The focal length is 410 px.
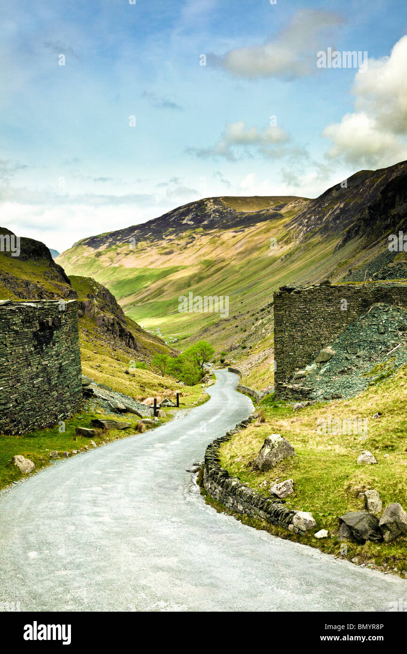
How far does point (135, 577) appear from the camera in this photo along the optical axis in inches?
440

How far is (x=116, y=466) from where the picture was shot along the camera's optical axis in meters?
25.1

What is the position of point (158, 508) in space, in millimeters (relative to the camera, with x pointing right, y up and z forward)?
(-2000, -7990, 18172)

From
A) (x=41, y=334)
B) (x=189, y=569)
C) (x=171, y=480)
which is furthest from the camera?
(x=41, y=334)

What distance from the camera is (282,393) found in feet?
117

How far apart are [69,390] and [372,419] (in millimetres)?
23815

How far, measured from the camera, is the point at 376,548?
11.9 metres

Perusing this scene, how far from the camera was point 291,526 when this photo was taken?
14156mm

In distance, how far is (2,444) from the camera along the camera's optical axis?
24234 mm

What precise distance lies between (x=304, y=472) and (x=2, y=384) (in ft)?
61.2

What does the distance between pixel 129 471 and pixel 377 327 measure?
921 inches

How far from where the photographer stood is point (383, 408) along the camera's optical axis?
882 inches

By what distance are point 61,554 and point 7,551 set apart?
181 centimetres

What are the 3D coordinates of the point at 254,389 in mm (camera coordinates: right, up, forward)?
(7947, -9868, 64812)

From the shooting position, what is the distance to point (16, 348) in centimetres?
2705

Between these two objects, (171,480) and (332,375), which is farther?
(332,375)

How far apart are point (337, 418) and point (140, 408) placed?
27.6 metres

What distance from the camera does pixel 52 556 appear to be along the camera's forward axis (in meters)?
12.7

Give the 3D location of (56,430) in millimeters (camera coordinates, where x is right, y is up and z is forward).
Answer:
(-10978, -7721, 30703)

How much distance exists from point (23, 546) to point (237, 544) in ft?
23.2

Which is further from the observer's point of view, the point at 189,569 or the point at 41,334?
the point at 41,334
